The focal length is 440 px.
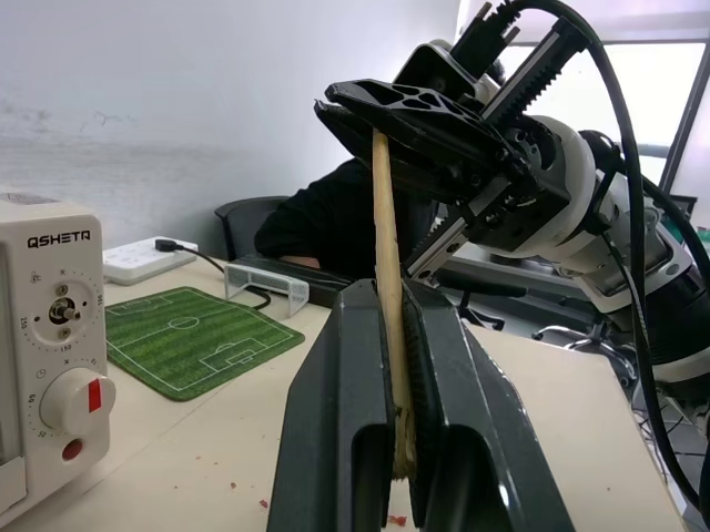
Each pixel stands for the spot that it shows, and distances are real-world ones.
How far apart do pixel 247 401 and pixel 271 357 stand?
0.090 metres

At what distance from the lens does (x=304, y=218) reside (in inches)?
33.49

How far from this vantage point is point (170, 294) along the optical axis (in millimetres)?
639

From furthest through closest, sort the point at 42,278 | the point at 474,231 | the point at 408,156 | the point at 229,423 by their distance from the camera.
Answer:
the point at 229,423, the point at 42,278, the point at 474,231, the point at 408,156

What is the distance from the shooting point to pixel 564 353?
638 mm

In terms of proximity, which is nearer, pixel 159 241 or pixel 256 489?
pixel 256 489

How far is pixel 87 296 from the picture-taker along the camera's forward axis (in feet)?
0.849

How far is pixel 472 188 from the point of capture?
18.4 centimetres

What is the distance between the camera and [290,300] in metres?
0.634

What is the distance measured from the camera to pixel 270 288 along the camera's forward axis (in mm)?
678

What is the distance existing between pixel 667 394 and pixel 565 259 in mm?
124

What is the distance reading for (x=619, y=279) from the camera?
25.1 centimetres

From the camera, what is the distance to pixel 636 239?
0.203 metres

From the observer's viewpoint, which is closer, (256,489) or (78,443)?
(78,443)

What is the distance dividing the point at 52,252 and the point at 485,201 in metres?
0.226

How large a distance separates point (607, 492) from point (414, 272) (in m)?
0.306

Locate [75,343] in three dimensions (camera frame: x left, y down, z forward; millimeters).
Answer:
(163, 44, 258)

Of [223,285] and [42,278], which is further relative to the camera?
[223,285]

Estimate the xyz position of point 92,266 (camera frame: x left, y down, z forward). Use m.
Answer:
(0.153, -0.001, 0.259)

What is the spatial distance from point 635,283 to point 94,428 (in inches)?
12.91

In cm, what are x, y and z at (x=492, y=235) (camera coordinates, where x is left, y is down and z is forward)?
(-6.3, -1.5, 19.4)

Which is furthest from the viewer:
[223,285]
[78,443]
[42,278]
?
[223,285]

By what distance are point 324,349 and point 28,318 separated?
23.0cm
